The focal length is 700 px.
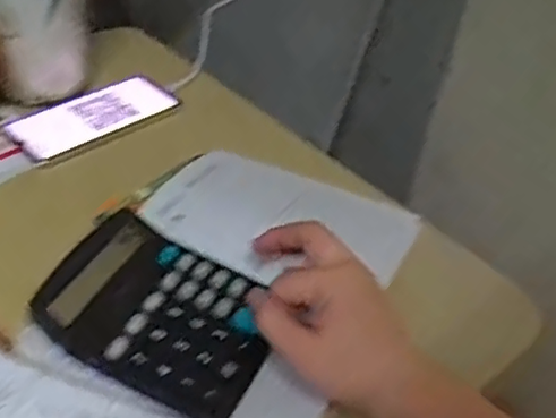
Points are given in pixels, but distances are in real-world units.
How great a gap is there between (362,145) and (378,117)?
0.359ft

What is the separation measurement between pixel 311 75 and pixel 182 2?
32.9 cm

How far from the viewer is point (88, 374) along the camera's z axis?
1.408 feet

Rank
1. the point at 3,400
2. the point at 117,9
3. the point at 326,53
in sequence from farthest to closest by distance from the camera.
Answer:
1. the point at 117,9
2. the point at 326,53
3. the point at 3,400

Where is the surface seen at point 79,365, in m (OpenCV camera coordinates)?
(-0.123, 0.097, 0.433)

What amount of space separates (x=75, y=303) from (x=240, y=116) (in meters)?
0.31

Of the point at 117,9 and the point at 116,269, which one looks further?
the point at 117,9

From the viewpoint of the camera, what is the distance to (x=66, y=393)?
41.7 cm

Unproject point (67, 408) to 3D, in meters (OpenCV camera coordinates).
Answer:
(-0.123, 0.117, 0.410)

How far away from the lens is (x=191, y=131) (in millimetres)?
691

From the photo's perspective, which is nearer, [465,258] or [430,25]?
[465,258]

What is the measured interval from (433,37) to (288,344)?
712 mm

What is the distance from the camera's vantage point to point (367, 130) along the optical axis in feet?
4.52

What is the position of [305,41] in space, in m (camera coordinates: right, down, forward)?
(0.051, -0.315, 1.306)

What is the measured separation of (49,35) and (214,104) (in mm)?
166

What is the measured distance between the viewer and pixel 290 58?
1380 mm

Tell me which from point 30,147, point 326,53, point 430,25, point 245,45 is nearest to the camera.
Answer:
point 30,147

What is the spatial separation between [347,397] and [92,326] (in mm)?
165

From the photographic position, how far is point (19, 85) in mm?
642

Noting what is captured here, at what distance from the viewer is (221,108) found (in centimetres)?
69.1

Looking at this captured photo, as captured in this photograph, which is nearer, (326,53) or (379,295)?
(379,295)

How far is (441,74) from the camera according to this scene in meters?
1.09

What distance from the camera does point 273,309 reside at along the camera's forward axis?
43.4 cm
